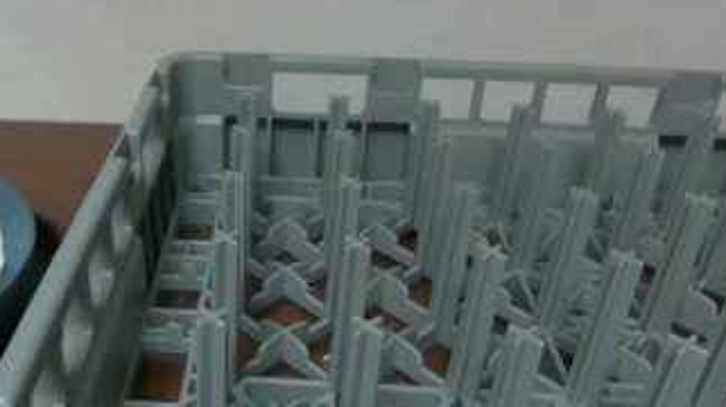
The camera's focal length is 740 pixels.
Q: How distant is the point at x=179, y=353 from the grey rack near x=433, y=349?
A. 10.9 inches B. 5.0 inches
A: B
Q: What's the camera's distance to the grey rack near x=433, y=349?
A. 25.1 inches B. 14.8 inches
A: B
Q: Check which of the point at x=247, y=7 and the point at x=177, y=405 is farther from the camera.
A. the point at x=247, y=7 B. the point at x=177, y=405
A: A
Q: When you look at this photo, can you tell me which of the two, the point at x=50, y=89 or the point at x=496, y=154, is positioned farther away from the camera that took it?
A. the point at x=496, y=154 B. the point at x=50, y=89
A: B
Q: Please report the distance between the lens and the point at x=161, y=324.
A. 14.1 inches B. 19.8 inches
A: A
